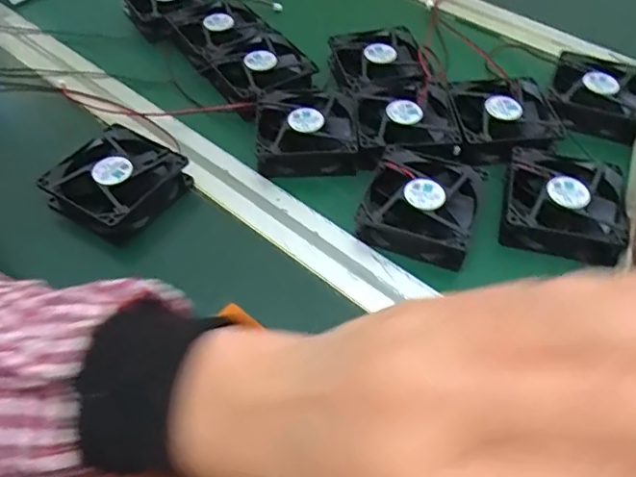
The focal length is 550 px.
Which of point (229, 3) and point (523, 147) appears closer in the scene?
point (523, 147)

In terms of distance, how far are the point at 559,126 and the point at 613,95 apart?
0.072 metres

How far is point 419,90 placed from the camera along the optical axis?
1.537 feet

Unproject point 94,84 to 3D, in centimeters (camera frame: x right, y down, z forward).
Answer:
(-20.9, -14.5, 51.8)

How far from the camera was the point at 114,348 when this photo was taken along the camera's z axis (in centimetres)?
20.7

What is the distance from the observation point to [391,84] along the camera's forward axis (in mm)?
476

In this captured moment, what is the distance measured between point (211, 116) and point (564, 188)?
0.293m

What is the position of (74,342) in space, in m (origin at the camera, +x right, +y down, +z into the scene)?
(-0.090, 0.039, 0.204)

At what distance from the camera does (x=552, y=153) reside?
16.76 inches

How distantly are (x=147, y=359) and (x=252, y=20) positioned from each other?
41.9cm

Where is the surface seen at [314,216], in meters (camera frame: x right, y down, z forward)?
(-0.003, -0.016, 0.399)

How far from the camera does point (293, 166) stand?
1.413ft

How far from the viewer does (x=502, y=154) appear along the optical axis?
43.2cm

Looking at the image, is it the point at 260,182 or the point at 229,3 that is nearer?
the point at 260,182

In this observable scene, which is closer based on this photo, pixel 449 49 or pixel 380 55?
pixel 380 55

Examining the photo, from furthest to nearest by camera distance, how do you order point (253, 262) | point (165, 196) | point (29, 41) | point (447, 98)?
point (29, 41) → point (253, 262) → point (447, 98) → point (165, 196)

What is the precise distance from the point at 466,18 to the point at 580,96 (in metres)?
0.173

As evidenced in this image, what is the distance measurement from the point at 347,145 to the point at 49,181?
221mm

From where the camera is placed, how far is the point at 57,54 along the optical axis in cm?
59.0

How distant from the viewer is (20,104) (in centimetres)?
54.5

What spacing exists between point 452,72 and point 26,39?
42.9 centimetres

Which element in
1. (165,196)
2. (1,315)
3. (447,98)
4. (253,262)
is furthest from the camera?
(253,262)

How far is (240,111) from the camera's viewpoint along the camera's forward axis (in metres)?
0.486
